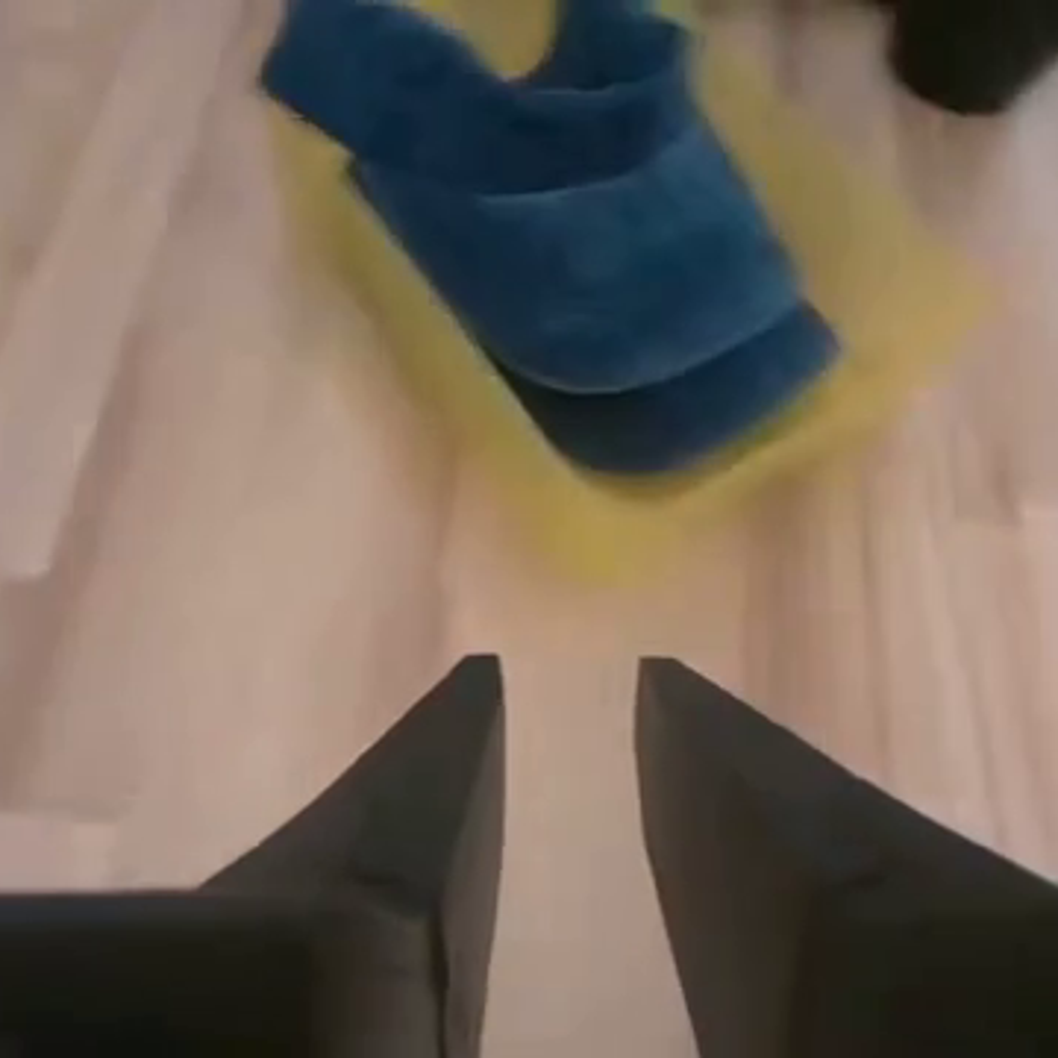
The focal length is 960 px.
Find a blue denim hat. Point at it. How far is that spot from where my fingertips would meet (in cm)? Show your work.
Where the fingertips would meet: at (583, 696), depth ≈ 10.9 cm
Blue denim hat: at (551, 186), depth ≈ 34.7 cm
Ahead = object depth − fingertip depth = 34.7 − 10.9 = 23.8 cm
Right of the fingertips ≈ 1.1 cm
Down from the fingertips ≈ -14.5 cm
Distance = √(ahead² + right² + down²) = √(23.8² + 1.1² + (-14.5)²) = 27.9 cm
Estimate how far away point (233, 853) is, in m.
0.301
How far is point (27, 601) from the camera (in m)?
0.331
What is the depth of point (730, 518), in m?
0.376
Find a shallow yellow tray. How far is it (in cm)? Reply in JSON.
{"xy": [891, 292], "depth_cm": 38.2}
